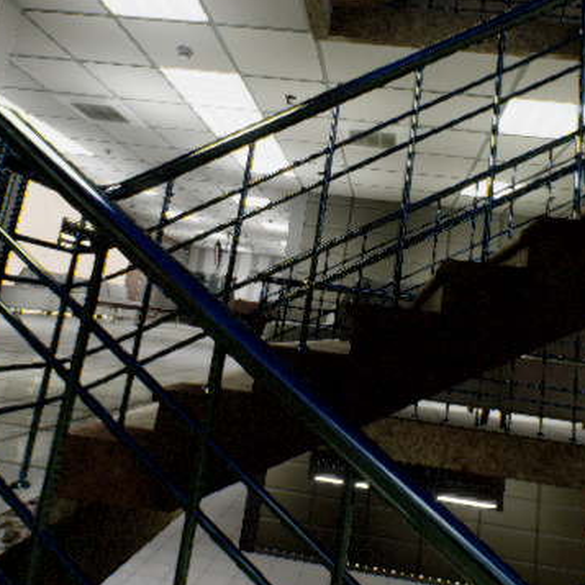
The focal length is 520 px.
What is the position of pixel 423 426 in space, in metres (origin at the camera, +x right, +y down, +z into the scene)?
(1.03, 1.00, 4.12)

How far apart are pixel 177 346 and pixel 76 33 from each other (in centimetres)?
503

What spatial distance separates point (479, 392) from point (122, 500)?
3.27 m

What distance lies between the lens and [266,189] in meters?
11.0

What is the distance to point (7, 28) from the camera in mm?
5083

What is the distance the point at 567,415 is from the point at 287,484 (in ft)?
22.8

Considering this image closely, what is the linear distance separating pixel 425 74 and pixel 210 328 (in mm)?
4896

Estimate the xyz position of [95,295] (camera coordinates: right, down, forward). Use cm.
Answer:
(-38, 0, 108)

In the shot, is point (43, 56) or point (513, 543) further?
point (513, 543)

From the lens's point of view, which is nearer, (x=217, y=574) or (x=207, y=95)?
(x=207, y=95)

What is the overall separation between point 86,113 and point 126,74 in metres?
1.86

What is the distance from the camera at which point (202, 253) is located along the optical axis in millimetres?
23672

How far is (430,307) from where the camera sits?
2.35m

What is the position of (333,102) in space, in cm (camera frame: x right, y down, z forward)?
(15, -70, 184)

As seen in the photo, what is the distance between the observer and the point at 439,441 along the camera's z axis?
4.09 metres

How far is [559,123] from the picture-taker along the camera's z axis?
5627 mm

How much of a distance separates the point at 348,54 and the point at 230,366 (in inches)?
154

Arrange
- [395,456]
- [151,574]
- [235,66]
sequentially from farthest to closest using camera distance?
[151,574]
[235,66]
[395,456]

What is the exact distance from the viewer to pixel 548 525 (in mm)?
9461

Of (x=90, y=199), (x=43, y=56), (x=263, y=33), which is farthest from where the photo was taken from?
(x=43, y=56)

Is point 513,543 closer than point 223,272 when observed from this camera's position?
Yes

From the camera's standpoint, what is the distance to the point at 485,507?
962cm

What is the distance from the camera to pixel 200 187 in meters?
11.8
